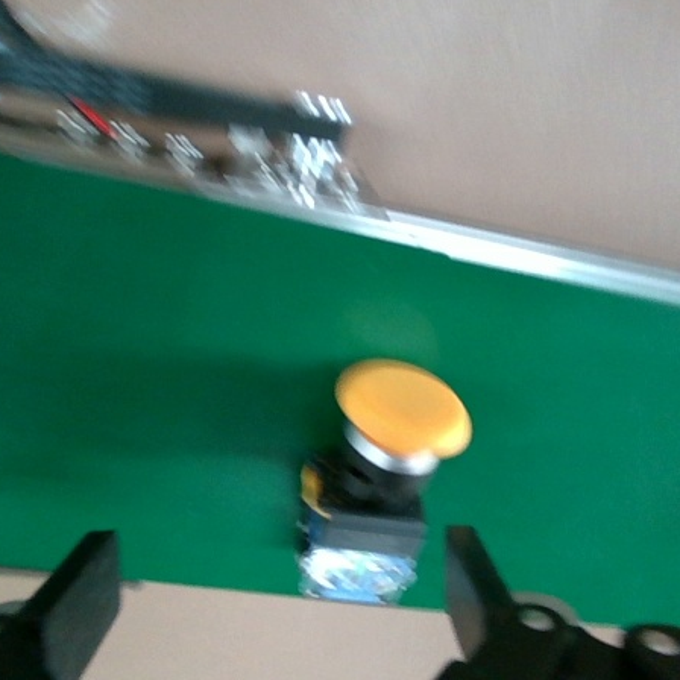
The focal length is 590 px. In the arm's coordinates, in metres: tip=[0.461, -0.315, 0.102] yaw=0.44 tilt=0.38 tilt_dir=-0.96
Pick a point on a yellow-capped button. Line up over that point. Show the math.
Yellow-capped button: at (399, 406)
Going straight down, the gripper lands at: (282, 455)
Offset right in the picture ≈ 0.037 m
Offset up in the picture ≈ 0.023 m
Picture right, in the arm's axes = (cos(yaw), sin(yaw)) = (cos(0.44), sin(0.44)) = (0.905, 0.426)
Picture up, in the arm's axes = (-sin(yaw), cos(yaw)) = (-0.426, 0.905)
Move = offset right × picture right + offset up × picture up = 0.037 × (0.905, 0.426) + 0.023 × (-0.426, 0.905) = (0.024, 0.037) m
Target = tip + move = (0.461, -0.315) + (0.024, 0.037) = (0.485, -0.278) m
Distance to move = √(0.024² + 0.037²) = 0.044 m
Lined up before the move (within 0.02 m)? 0.044 ≥ 0.02, so no
